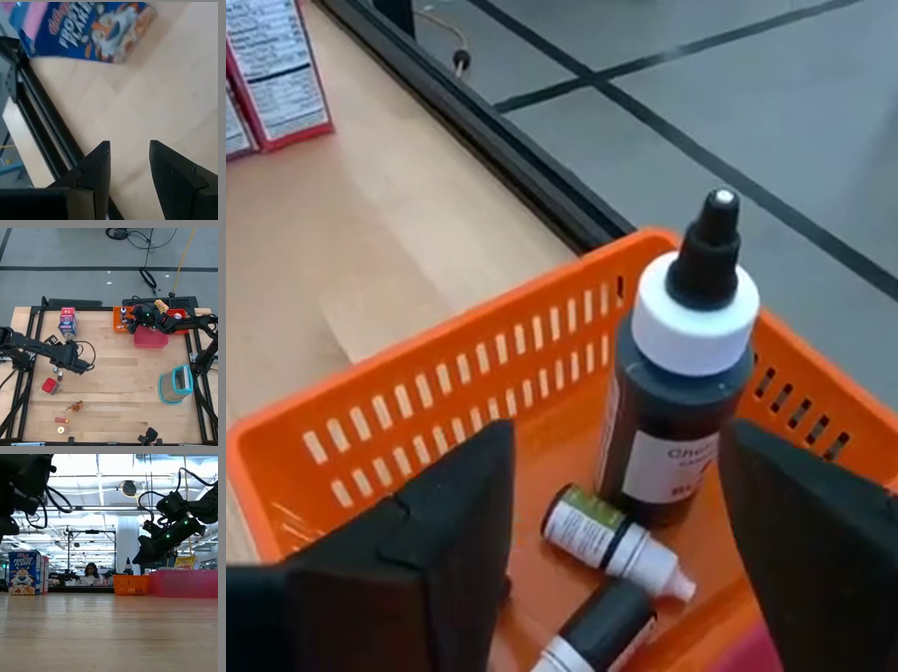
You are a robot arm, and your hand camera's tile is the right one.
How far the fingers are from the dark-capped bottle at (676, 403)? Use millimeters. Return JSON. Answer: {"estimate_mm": 36}
